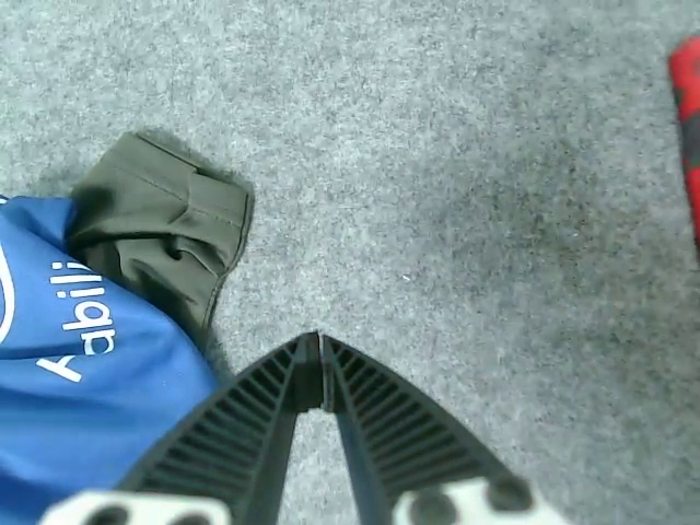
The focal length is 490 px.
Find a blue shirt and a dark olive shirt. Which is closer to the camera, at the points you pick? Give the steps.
Blue shirt: pixel (76, 404), depth ≈ 19.9 cm
Dark olive shirt: pixel (164, 235), depth ≈ 22.2 cm
Depths: 19.9 < 22.2
Closer to the camera: blue shirt
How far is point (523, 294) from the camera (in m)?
0.21
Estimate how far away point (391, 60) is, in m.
0.23
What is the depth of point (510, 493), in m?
0.07
